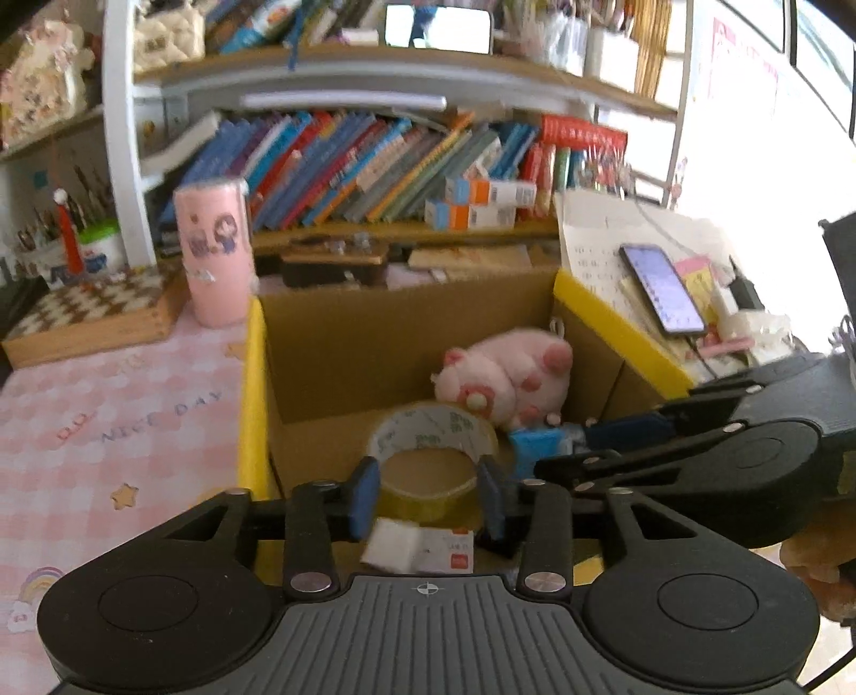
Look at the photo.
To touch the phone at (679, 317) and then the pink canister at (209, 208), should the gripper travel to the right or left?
left
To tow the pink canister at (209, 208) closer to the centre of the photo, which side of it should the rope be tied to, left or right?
right
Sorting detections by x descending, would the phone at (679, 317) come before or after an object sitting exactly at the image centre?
before
